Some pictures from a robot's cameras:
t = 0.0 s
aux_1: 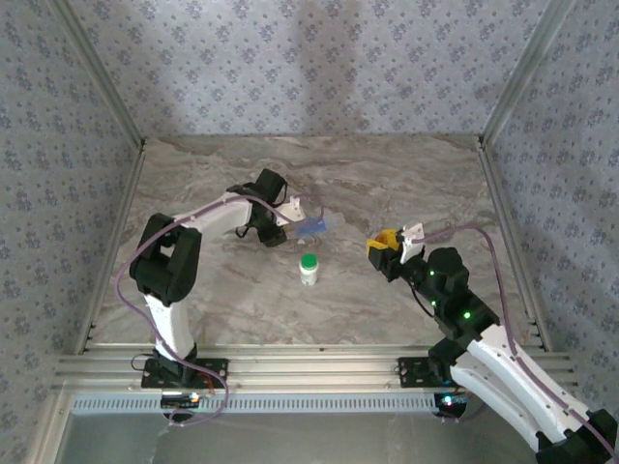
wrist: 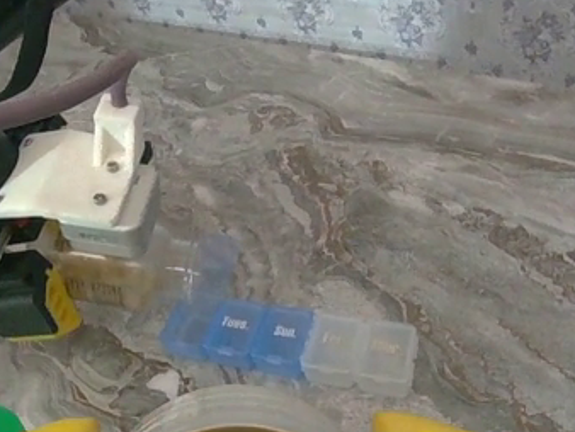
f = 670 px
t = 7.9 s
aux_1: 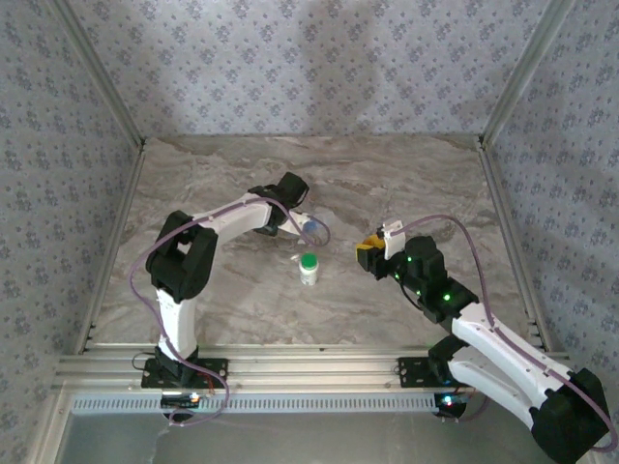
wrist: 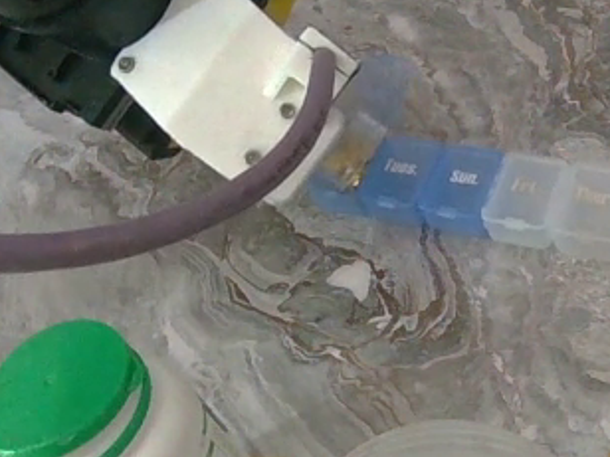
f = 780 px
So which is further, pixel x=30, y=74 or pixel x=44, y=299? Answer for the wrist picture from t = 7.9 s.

pixel x=44, y=299

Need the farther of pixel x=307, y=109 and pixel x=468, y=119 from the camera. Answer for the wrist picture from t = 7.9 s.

pixel x=468, y=119

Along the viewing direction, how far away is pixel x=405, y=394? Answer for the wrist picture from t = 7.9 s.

295 mm

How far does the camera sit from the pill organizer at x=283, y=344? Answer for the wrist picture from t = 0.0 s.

372 mm

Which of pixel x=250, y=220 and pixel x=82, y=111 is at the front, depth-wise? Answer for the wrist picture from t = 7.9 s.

pixel x=82, y=111

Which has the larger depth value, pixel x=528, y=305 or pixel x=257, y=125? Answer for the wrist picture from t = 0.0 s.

pixel x=257, y=125

